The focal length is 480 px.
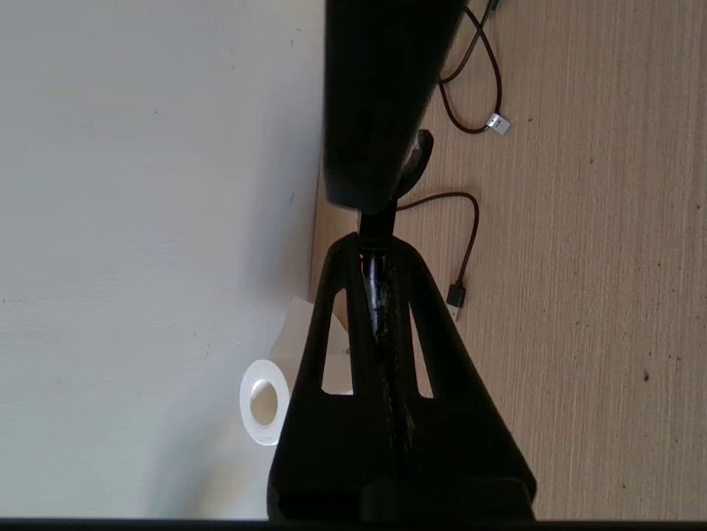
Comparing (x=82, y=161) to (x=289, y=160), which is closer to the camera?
(x=82, y=161)

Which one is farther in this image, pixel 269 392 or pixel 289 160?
pixel 289 160

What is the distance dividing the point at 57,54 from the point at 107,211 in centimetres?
12.7

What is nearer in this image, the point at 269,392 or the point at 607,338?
the point at 607,338

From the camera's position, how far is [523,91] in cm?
38.5

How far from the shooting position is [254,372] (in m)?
0.41

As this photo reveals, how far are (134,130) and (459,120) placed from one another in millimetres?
284

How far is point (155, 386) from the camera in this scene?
1.397 ft

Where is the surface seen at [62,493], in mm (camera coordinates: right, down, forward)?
(-237, 185, 374)

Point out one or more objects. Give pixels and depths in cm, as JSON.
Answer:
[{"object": "white tissue roll", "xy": [264, 401], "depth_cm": 41.4}]

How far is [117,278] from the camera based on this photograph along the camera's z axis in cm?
40.2

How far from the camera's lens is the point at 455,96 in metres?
0.43

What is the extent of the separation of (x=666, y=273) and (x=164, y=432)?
0.42 meters

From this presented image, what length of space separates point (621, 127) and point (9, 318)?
0.46 meters

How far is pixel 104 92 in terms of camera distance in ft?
1.29

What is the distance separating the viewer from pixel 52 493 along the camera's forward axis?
0.37 meters

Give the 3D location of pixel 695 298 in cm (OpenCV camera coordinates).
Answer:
(20.2, 1.9, 29.1)

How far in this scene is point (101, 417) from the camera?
1.292ft
